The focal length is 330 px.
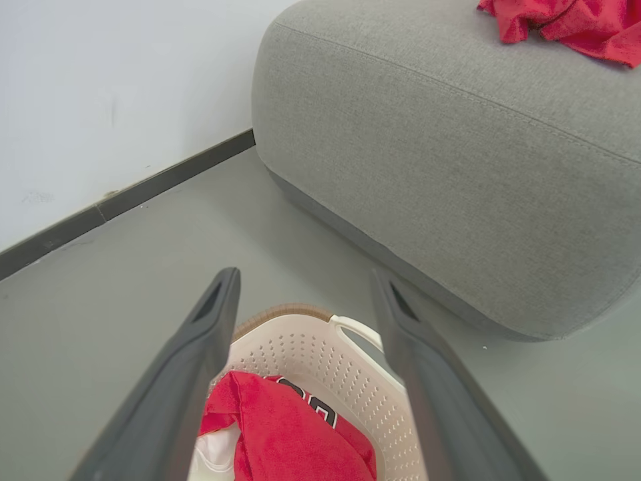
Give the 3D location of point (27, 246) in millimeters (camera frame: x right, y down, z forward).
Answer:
(-526, 9, 547)

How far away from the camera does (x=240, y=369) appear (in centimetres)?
35.1

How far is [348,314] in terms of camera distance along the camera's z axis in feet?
1.736

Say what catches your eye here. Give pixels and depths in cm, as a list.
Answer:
- basket (324, 361): 37.6 cm

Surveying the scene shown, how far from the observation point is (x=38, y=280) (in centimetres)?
54.2

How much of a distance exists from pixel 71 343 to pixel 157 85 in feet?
1.533

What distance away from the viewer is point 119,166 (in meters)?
0.610

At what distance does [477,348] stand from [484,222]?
0.849 feet

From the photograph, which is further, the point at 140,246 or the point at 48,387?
the point at 140,246

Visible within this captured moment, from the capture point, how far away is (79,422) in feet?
1.306

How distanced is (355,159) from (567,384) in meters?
0.457

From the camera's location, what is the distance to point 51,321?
493 millimetres

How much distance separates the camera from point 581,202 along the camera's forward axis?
0.278m

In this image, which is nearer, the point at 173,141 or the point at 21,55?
the point at 21,55

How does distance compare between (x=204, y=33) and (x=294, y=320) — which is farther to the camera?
(x=204, y=33)

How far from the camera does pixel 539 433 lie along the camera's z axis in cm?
42.1

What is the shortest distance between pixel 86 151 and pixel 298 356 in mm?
516

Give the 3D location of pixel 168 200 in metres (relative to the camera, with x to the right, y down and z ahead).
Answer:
(-0.328, -0.086, 0.692)
